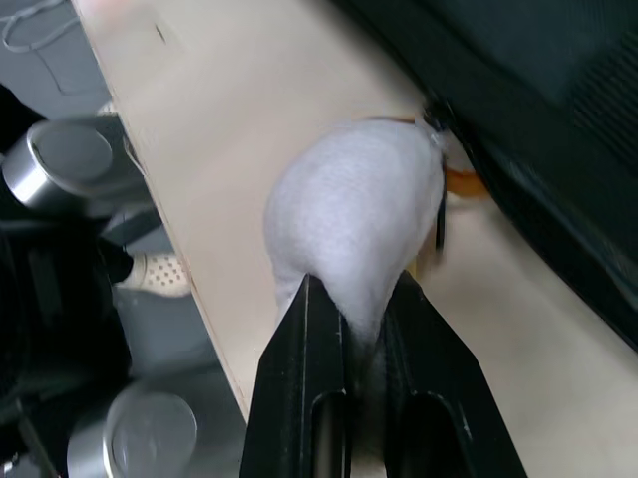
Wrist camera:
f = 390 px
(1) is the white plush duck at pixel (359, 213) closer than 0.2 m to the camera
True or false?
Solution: True.
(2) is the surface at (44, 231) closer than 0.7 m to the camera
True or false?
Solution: True.
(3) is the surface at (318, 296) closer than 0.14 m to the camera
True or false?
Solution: True.
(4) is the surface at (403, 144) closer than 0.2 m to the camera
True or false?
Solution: True.
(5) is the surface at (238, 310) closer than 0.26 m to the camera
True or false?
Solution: True.
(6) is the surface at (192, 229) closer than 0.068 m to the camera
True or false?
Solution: False.
